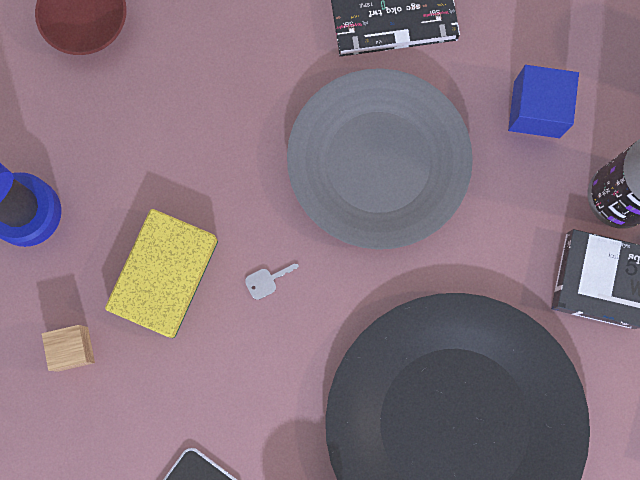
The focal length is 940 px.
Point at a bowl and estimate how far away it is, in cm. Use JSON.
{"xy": [80, 24], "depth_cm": 97.5}
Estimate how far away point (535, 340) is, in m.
0.914
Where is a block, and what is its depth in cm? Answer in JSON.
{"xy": [543, 101], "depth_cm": 91.3}
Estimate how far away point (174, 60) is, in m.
0.974
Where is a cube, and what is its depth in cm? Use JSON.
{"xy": [68, 348], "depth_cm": 89.1}
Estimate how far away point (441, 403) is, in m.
0.917
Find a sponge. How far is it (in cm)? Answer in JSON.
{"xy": [162, 273], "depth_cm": 91.0}
